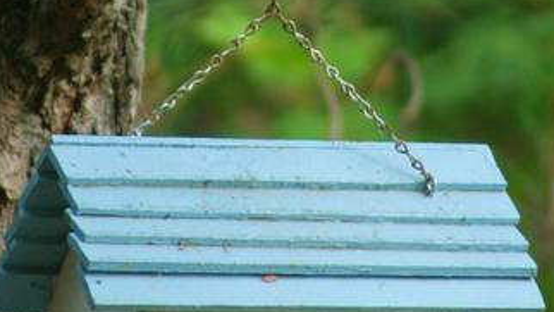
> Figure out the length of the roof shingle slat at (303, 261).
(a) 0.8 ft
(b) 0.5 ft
(a)
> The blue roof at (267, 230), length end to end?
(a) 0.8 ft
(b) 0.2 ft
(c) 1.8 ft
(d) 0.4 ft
(a)
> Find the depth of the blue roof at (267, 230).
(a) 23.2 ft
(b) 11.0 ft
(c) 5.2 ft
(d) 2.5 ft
(c)
